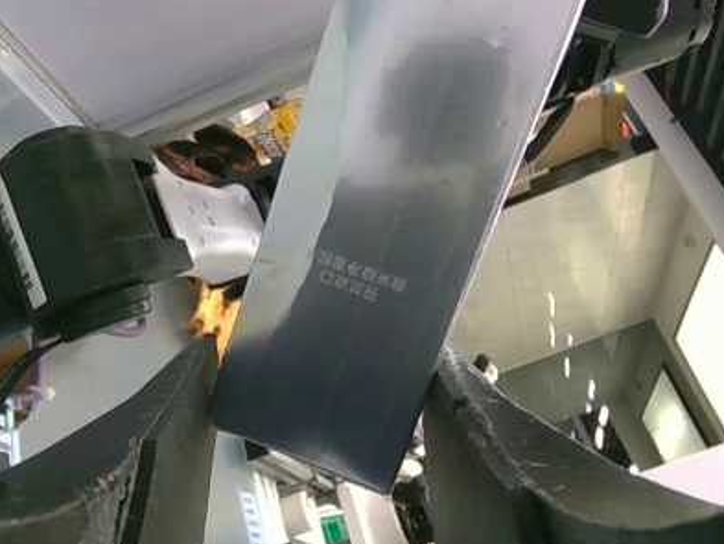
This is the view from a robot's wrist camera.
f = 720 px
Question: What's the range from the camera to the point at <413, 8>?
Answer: 11cm.

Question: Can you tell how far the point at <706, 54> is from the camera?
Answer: 386cm.

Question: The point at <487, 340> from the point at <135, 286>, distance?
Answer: 470cm.

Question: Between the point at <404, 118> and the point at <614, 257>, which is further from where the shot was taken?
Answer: The point at <614, 257>.

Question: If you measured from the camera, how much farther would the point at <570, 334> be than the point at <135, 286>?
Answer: 460cm.

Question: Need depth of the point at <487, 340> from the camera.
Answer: 490cm.

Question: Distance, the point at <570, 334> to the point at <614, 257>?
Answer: 62cm.

